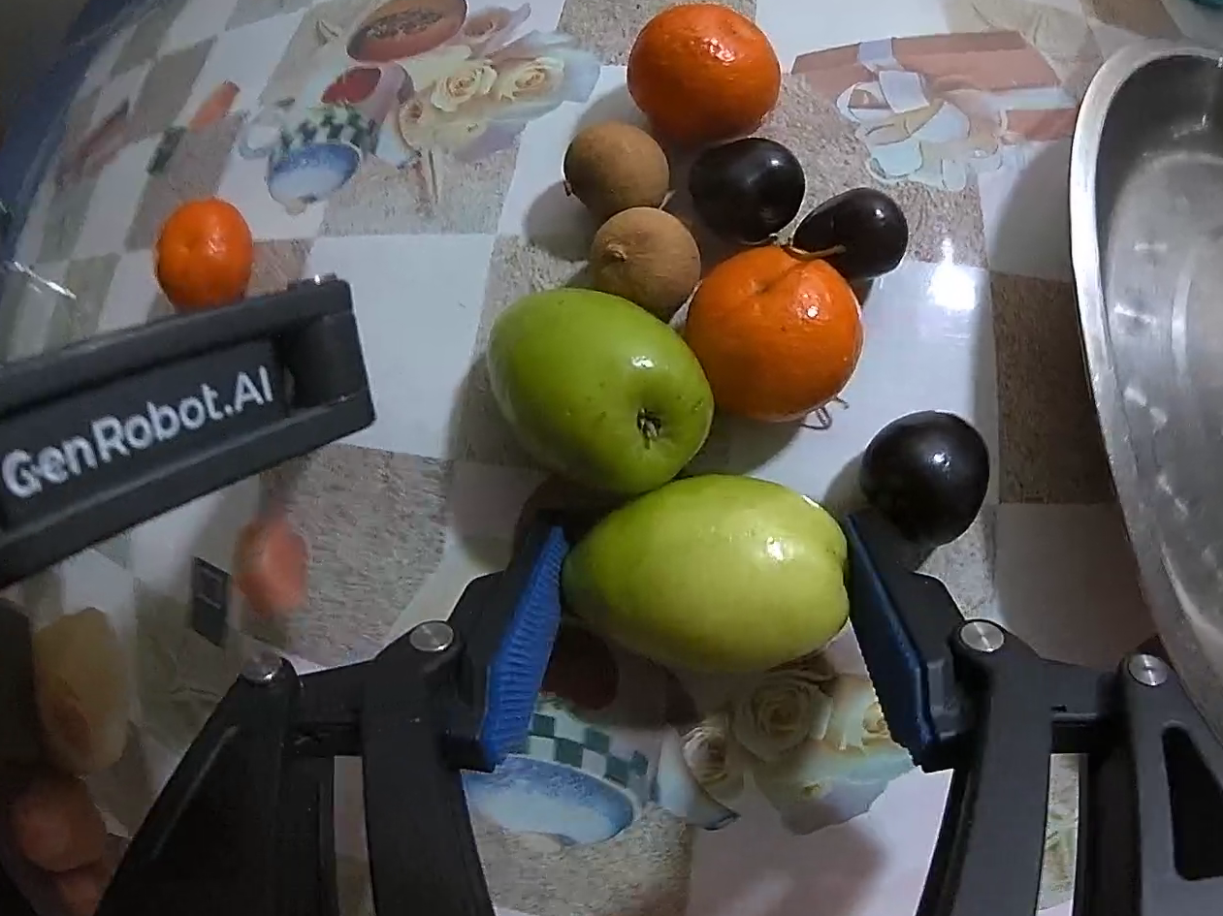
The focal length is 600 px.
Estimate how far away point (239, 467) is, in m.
0.066
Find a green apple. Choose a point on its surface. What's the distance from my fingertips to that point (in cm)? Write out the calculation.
Where the fingertips would meet: at (704, 534), depth ≈ 12.9 cm
Green apple: at (601, 391), depth ≈ 10.1 cm
Ahead = object depth - fingertip depth = 10.1 - 12.9 = -2.8 cm
Right of the fingertips ≈ -1.8 cm
Down from the fingertips ≈ -3.3 cm
Total distance = √(ahead² + right² + down²) = √((-2.8)² + (-1.8)² + (-3.3)²) = 4.7 cm
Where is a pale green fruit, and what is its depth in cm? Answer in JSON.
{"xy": [708, 573], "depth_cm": 9.5}
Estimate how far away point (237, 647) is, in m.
0.122
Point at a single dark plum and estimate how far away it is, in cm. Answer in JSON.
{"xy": [926, 476], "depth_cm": 11.2}
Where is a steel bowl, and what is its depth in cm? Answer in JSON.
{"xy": [1188, 171], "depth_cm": 15.2}
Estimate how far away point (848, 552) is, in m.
0.104
